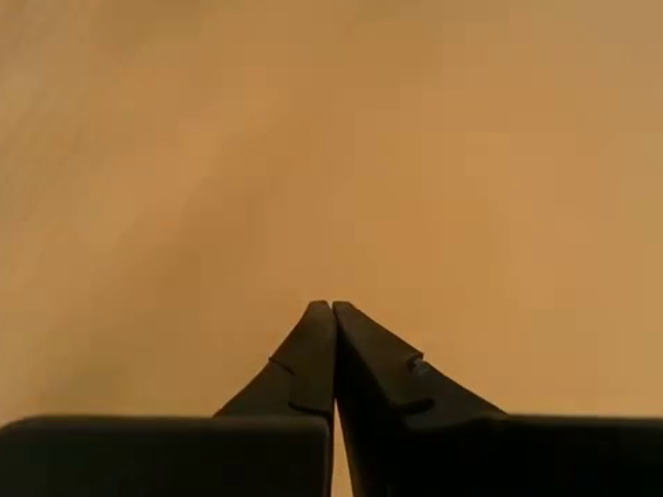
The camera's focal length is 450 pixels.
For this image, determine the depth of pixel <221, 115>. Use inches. It's roughly 5.5 inches from the lens.
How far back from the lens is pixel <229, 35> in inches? That's 5.7 inches.
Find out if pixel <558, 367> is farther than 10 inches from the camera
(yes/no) No
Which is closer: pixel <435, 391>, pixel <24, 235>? I'd say pixel <435, 391>.
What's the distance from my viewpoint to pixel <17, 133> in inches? Around 4.5 inches.
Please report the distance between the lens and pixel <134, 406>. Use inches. 4.6 inches from the camera.
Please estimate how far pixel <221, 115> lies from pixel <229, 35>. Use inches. Roughly 1.1 inches.
